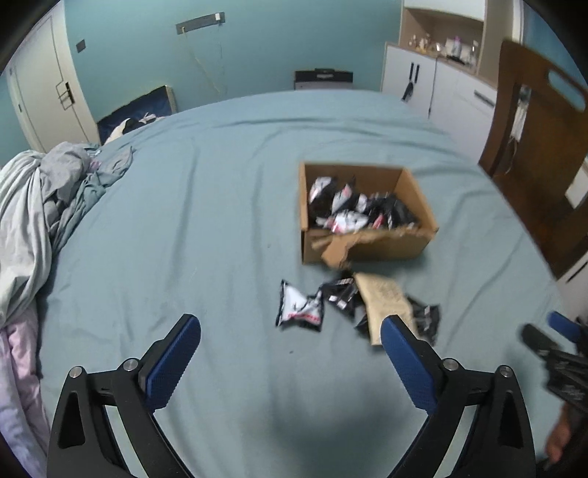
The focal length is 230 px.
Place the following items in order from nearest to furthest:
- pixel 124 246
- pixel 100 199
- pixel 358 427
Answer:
1. pixel 358 427
2. pixel 124 246
3. pixel 100 199

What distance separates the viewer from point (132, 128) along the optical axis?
3.307 ft

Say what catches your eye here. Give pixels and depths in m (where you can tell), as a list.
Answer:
- tan packet (386, 298): 0.245 m
- cardboard box (368, 246)
- bed (205, 205): 0.373 m
- wooden chair (533, 154)
- white-and-black packet (299, 307): 0.247 m

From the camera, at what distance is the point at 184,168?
444 mm

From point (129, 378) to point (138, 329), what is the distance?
25.8 cm

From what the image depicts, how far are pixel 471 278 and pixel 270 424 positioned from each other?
0.352 m

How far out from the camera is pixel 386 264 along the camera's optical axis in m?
0.301

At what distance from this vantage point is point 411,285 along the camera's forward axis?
0.281 m

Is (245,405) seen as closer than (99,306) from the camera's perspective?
Yes

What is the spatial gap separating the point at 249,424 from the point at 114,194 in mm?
560

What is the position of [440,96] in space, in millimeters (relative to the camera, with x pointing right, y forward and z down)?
(871, 882, -907)

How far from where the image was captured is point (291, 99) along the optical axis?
64.5cm

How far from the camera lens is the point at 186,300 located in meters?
0.278

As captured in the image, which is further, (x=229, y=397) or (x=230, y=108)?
(x=230, y=108)

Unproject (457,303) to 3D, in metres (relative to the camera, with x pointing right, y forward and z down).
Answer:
(0.242, 0.260, 0.076)

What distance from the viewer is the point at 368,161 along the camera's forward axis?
431 millimetres

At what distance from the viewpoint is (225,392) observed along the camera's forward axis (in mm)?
216

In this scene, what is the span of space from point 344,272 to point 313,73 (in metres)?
1.517
